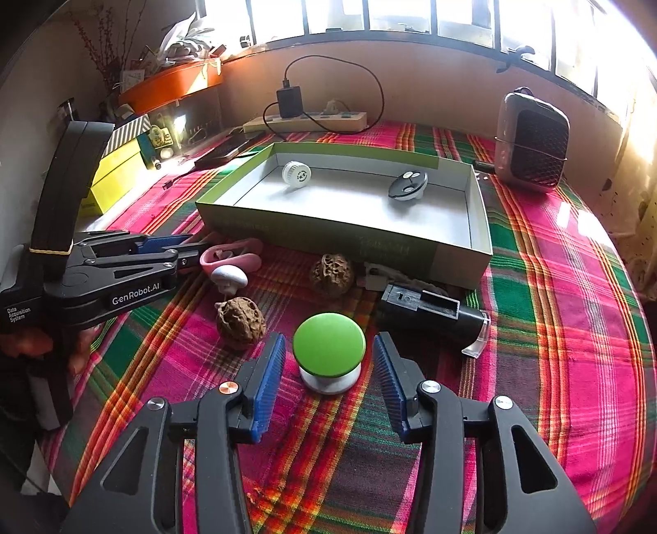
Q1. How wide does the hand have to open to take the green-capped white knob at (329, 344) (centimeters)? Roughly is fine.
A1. It measures about 3 cm.

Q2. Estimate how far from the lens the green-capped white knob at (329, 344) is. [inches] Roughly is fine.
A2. That's 4 in.

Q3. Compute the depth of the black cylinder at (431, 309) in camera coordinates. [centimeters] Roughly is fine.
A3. About 13 cm.

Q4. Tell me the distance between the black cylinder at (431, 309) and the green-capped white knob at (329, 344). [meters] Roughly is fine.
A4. Best guess: 0.06 m.

